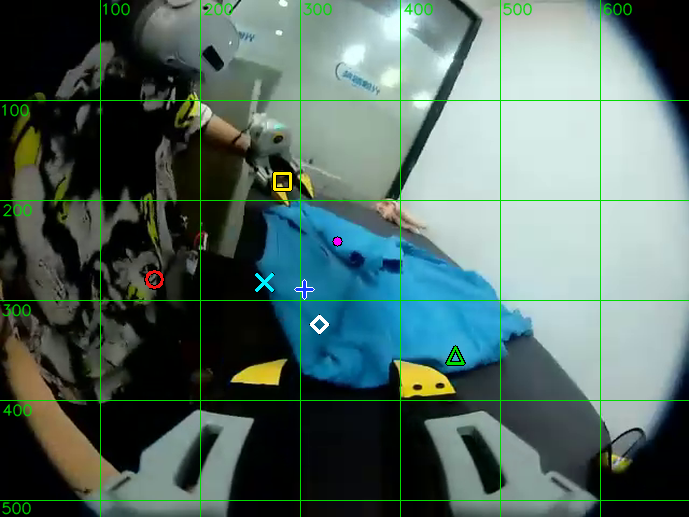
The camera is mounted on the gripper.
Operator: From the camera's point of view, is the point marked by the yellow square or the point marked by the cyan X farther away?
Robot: point marked by the yellow square
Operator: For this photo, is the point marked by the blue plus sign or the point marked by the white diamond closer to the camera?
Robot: point marked by the white diamond
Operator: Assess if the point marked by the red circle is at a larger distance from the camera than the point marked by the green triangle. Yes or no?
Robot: yes
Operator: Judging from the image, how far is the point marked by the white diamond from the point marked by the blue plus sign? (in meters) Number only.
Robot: 0.042
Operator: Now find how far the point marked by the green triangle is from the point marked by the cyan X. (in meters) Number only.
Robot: 0.184
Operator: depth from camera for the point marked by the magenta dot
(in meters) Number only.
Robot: 0.315
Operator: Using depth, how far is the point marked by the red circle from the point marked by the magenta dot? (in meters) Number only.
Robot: 0.274
